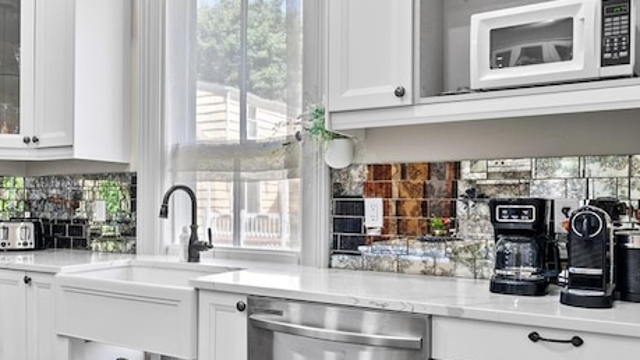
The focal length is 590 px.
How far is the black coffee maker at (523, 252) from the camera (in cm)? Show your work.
Endpoints: (524, 197), (524, 296)
Real size ~ 30.7 cm
Apparent size = 296 - 197 = 99 px
Depth = focal length * real size / apparent size = 590 * 30.7 / 99 = 183.0 cm
